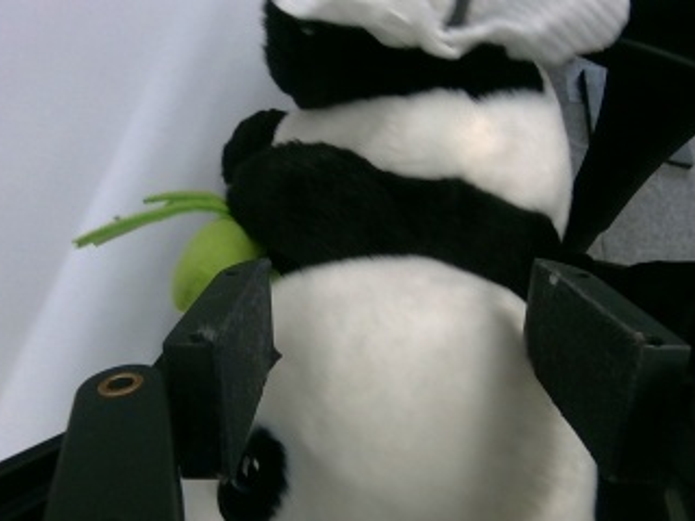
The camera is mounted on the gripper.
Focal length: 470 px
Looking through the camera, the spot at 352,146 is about 0.138 metres away.
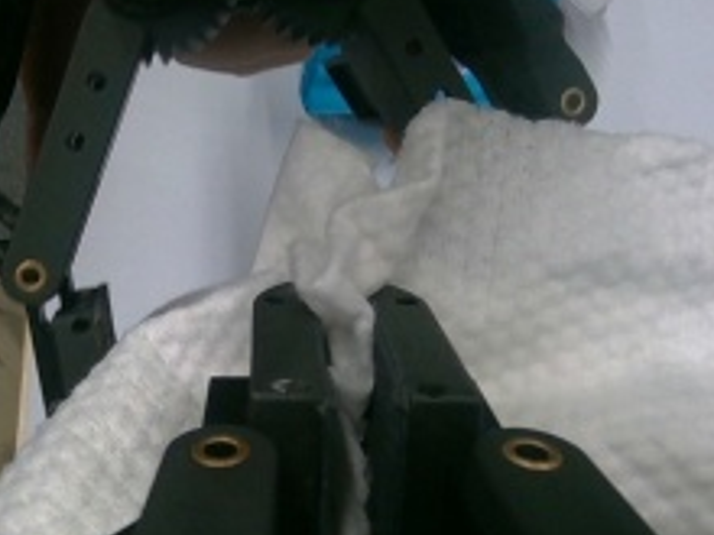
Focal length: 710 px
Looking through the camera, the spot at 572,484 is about 0.067 metres away.
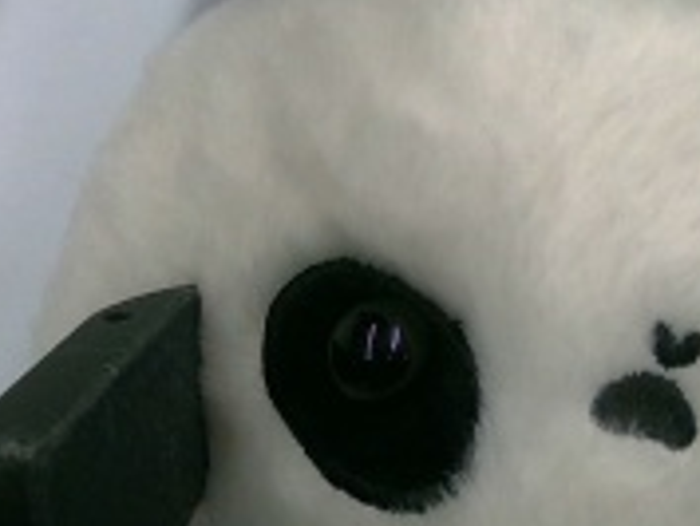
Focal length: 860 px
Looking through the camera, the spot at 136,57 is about 0.209 metres away.
